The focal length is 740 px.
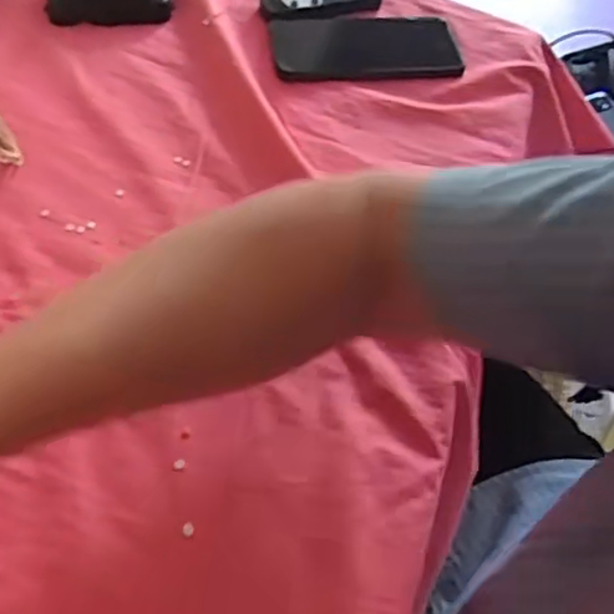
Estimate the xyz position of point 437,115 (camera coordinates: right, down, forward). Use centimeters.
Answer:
(10.7, -15.8, 60.7)

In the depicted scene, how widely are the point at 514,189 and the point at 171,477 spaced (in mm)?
236

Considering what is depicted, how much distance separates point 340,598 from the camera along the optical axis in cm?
39.5

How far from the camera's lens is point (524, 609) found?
1.286 ft

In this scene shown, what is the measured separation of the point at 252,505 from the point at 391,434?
9.2 centimetres

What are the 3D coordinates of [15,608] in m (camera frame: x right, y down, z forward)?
(-0.143, 0.147, 0.372)

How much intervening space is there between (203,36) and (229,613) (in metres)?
0.448

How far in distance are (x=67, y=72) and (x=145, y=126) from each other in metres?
0.089

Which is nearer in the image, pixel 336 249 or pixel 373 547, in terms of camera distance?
pixel 336 249

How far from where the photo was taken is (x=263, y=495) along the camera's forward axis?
0.420 metres

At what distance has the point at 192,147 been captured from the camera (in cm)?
55.3

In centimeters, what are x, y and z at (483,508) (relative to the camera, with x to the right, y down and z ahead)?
(14.8, 16.9, 66.0)

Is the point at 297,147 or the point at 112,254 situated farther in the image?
the point at 297,147

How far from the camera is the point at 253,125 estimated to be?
56.6 cm

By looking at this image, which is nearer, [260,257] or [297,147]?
[260,257]

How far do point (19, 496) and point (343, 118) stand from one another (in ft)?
1.216

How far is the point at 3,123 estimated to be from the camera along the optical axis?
53.4cm

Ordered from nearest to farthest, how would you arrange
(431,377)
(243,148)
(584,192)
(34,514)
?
1. (584,192)
2. (34,514)
3. (431,377)
4. (243,148)

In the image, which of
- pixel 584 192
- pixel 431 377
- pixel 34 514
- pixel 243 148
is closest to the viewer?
pixel 584 192

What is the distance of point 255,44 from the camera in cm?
62.8

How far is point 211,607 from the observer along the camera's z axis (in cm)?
38.4

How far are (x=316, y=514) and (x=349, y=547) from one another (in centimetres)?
2.3

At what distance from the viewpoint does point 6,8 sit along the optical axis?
616 millimetres
